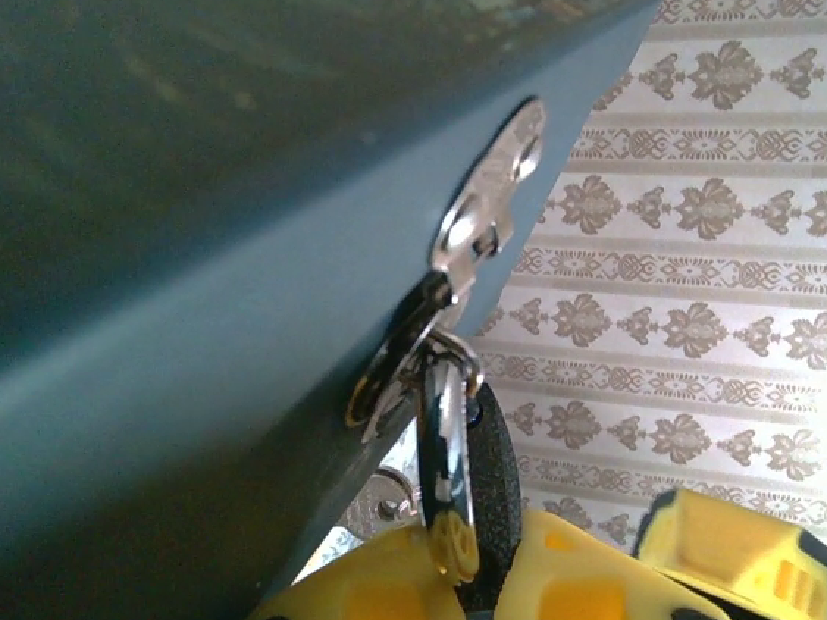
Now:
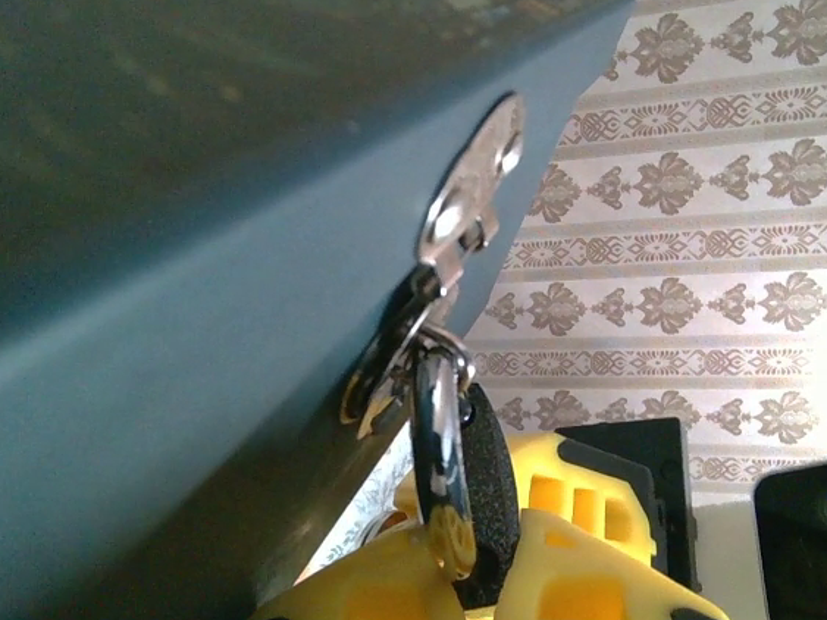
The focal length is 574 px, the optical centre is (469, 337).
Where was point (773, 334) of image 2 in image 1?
[794, 370]
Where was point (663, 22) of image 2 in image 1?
[725, 49]
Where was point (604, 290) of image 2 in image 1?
[631, 306]
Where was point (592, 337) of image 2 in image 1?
[614, 352]
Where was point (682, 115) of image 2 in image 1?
[732, 143]
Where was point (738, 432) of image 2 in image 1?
[746, 463]
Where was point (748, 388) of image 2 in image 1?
[762, 421]
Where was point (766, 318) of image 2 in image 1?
[789, 353]
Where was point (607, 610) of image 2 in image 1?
on the gripper
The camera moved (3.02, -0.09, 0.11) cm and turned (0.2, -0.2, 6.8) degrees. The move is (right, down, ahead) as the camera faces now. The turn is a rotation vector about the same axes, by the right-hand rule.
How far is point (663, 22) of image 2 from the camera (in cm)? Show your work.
In image 1: (725, 49)
Lens distortion: small
With the camera's turn undone = (725, 49) rotated by (-0.2, 0.2, -6.8) degrees = (691, 23)
Shift in x = 691 - 663 = 28 px
Pixels from centre = 691 - 469 = 222 px
Depth = (focal length * move right - pixels from centre * move ahead) / shift = (574 * 3.02 - 222 * 0.11) / 28 = (1733.48 - 24.42) / 28 = 1709.06 / 28 = 61.0 cm
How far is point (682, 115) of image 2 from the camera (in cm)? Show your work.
In image 1: (732, 143)
Lens distortion: small
With the camera's turn undone = (732, 143) rotated by (-0.2, 0.2, -6.8) degrees = (709, 115)
Shift in x = 709 - 682 = 27 px
Pixels from centre = 709 - 469 = 240 px
Depth = (focal length * move right - pixels from centre * move ahead) / shift = (574 * 3.02 - 240 * 0.11) / 27 = (1733.48 - 26.4) / 27 = 1707.08 / 27 = 63.2 cm
